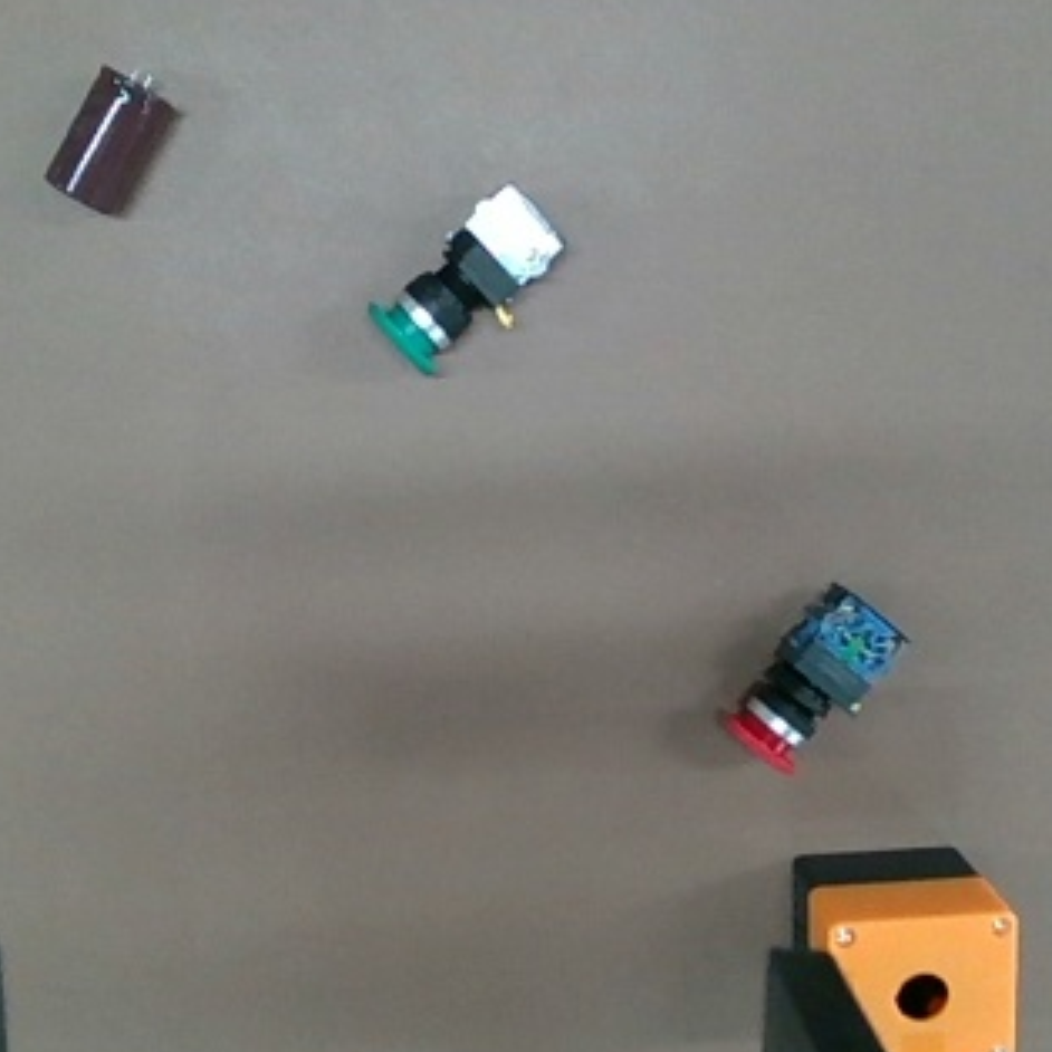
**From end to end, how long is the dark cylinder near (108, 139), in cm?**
5.4

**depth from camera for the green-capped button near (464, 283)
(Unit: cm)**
51.5

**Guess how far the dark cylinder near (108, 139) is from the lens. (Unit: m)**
0.504

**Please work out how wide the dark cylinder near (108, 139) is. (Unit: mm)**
35

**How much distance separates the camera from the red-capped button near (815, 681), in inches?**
21.2

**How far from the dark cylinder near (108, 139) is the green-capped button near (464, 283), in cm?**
14.9

